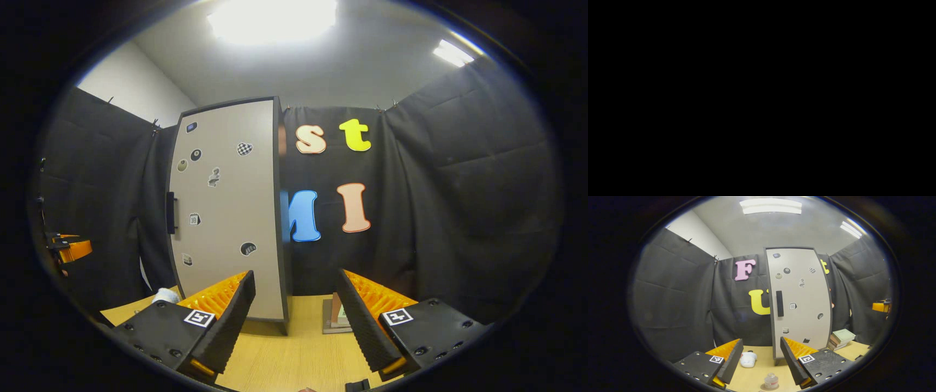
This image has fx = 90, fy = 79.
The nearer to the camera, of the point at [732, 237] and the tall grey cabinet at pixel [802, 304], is the tall grey cabinet at pixel [802, 304].
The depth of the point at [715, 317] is 988 mm.
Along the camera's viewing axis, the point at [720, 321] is 979 mm out.
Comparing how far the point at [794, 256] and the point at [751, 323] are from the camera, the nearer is the point at [794, 256].
